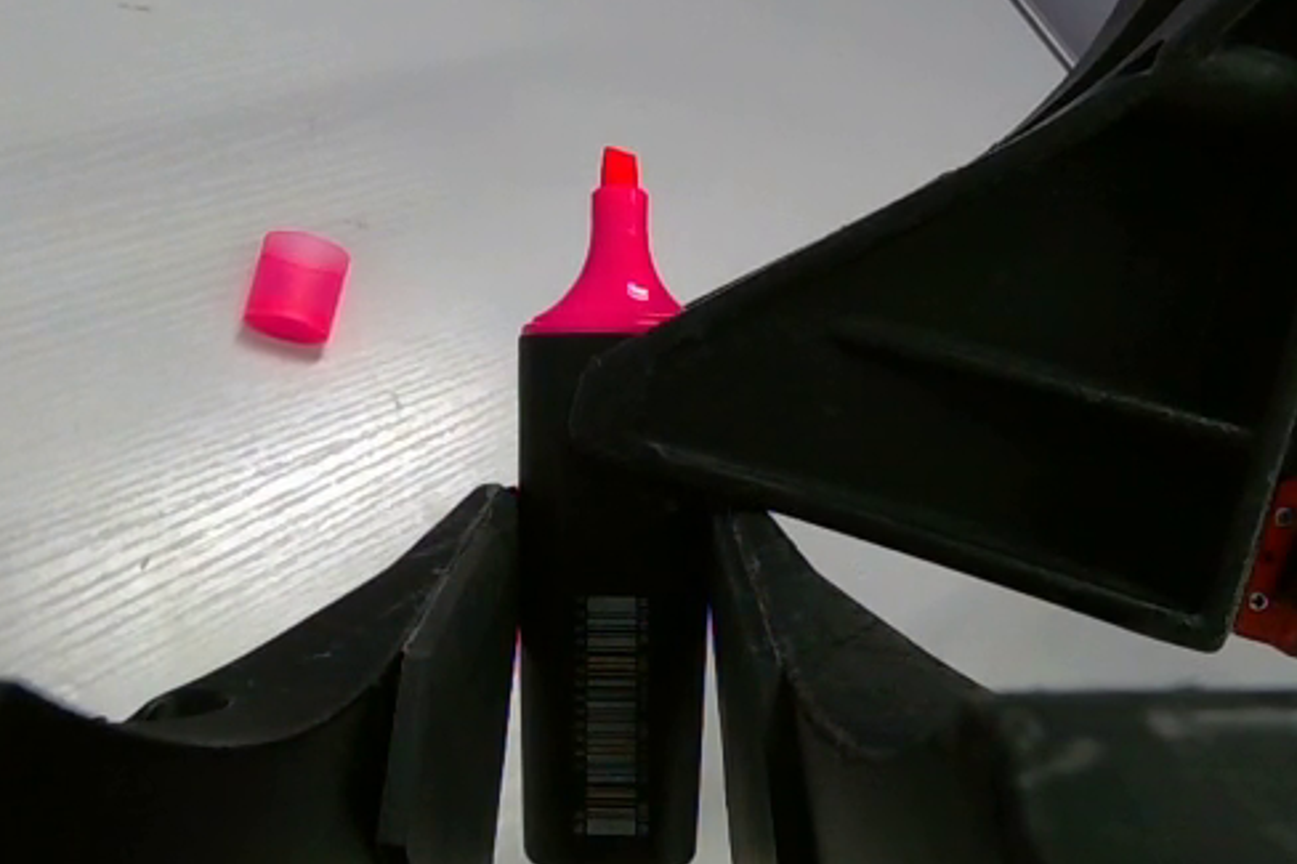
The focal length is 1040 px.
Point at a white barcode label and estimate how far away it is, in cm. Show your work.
Location: (609, 620)
Edge pixels: (611, 596), (611, 836)
Apparent size = 836 − 596 = 240 px
Actual size ≈ 3.2 cm
Depth = focal length × actual size ÷ apparent size = 1040 × 3.2 ÷ 240 = 13.9 cm
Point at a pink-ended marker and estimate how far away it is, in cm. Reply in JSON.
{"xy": [609, 551], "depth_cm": 13.5}
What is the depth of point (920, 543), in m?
0.131
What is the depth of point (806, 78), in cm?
48.7
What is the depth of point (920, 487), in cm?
13.1
